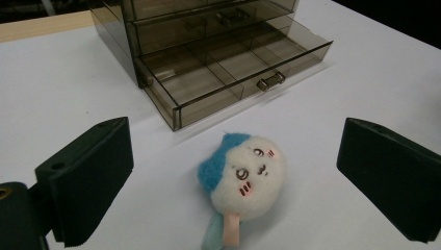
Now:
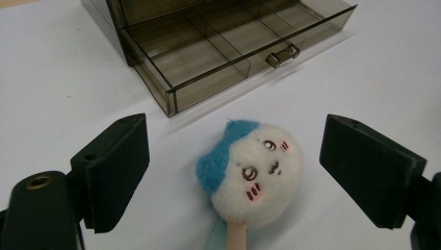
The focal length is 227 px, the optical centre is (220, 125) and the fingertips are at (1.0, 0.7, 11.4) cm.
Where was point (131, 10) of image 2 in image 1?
[143, 42]
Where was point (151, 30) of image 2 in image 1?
[159, 58]
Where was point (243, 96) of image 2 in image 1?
[238, 114]
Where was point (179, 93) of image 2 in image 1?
[184, 110]
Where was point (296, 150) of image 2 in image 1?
[281, 157]
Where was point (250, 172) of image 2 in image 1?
[242, 173]
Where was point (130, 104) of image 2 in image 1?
[140, 120]
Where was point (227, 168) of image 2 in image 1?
[223, 169]
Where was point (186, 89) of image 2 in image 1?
[190, 107]
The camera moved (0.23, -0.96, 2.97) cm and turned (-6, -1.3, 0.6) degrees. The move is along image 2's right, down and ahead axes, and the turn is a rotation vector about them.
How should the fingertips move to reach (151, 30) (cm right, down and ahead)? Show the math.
Match in image 1: (159, 58)
Lens distortion: small
Corrected for the turn = (159, 58) rotated by (6, 1.3, -0.6) degrees = (161, 32)
Shift in x = 161 − 151 = 10 px
Pixels from centre = 161 − 220 = -59 px
Depth = (focal length × move right − pixels from centre × move ahead) / shift = (227 × 0.23 − (-59) × 2.97) / 10 = (52.21 − (-175.23)) / 10 = 227.44 / 10 = 22.7 cm
Right of the camera = (x − centre x) × depth / focal length = (151 − 220) × 22.7 / 227 = -6.9 cm
Down from the camera = (y − centre y) × depth / focal length = (30 − 125) × 22.7 / 227 = -9.5 cm
Offset = (right, down, depth) − fingertips = (-6.9, -9.5, 22.7) − (1.0, 0.7, 11.4) = (-7.9, -10.2, 11.3) cm
Would the fingertips close on that exact spot? no
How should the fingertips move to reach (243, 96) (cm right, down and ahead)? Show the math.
Match in image 1: (238, 114)
Lens distortion: small
Corrected for the turn = (238, 114) rotated by (6, 1.3, -0.6) degrees = (243, 90)
Shift in y = 90 − 96 = -6 px, too small to triangulate
Depth ≈ 19.4 cm
Right of the camera = (x − centre x) × depth / focal length = (243 − 220) × 19.4 / 227 = 2.0 cm
Down from the camera = (y − centre y) × depth / focal length = (96 − 125) × 19.4 / 227 = -2.5 cm
Offset = (right, down, depth) − fingertips = (2.0, -2.5, 19.4) − (1.0, 0.7, 11.4) = (1.0, -3.2, 8.0) cm
Would the fingertips close on that exact spot? no
